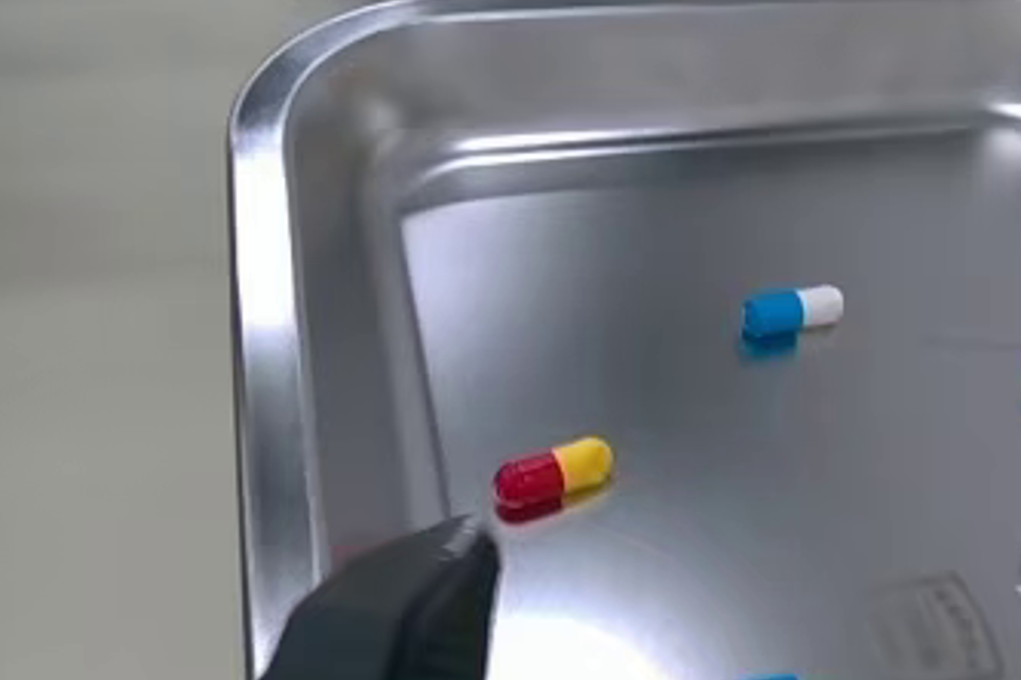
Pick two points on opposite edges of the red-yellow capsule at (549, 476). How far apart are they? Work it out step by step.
Physical size ≈ 2.0 cm
Opposite edges: (498, 494), (611, 456)
Size in pixels = √((611 − 498)² + (494 − 456)²) = 119 px
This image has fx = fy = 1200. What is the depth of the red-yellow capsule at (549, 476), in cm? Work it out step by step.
Depth = focal length × physical size ÷ size in pixels = 1200 × 2.0 ÷ 119 = 20.2 cm
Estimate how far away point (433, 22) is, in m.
0.239
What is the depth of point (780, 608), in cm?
18.8
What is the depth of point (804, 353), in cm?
22.5
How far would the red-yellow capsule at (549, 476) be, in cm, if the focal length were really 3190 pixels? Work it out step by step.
Depth = focal length × physical size ÷ size in pixels = 3190 × 2.0 ÷ 119 = 53.6 cm
